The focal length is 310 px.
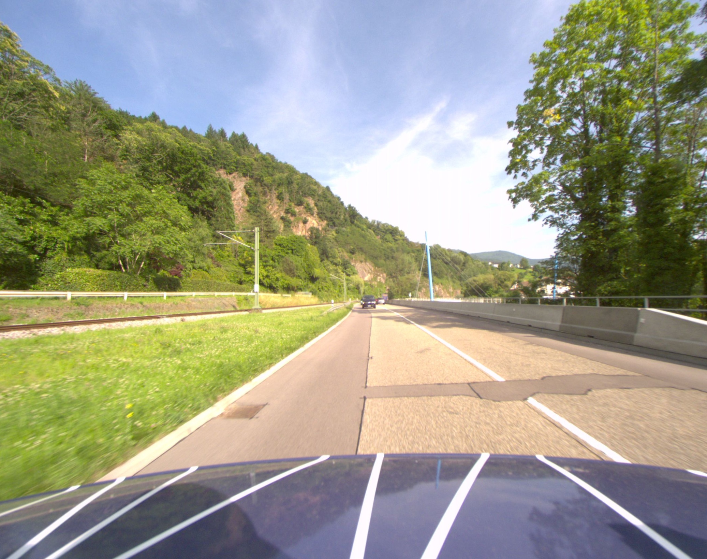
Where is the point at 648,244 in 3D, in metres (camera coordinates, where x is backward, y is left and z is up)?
(-11.17, -11.50, 1.37)

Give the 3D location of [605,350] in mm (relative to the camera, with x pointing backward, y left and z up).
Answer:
(-7642, -6763, -1901)

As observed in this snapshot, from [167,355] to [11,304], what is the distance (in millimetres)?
15635

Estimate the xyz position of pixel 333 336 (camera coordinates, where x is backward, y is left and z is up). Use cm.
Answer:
(-1367, 84, -253)

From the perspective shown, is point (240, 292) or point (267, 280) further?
point (267, 280)

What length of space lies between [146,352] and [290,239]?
2891 inches

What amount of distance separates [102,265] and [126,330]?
30822mm

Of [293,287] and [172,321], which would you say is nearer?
[172,321]

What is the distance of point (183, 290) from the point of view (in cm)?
3591

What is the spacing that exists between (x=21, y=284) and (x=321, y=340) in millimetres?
27442

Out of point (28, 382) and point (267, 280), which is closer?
point (28, 382)

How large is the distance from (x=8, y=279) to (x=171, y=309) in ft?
35.4

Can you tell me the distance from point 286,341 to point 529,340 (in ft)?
27.1

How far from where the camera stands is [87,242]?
3766 centimetres

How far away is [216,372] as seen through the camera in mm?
6402

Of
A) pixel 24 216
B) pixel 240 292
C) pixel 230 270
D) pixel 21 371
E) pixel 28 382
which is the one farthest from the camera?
pixel 230 270

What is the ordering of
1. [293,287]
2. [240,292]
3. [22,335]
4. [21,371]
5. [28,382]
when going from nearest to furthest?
[28,382]
[21,371]
[22,335]
[240,292]
[293,287]

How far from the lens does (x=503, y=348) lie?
28.7ft

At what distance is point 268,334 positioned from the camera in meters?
12.7

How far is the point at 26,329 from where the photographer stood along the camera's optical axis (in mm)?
15186

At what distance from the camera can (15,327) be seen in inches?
650

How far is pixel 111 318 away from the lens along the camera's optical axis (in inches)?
842

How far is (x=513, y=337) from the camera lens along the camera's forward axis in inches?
420
